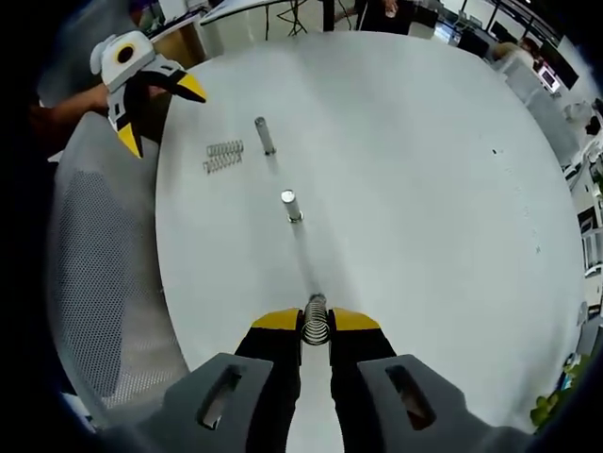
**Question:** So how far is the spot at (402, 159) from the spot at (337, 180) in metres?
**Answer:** 0.095

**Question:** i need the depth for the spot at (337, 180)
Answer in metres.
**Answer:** 0.225

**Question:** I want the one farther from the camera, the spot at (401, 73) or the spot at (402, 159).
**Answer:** spot at (401, 73)

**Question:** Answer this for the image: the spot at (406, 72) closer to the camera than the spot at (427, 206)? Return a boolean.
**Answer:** False

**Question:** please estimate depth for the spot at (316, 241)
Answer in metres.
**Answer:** 0.206

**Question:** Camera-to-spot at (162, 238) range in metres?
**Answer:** 0.214

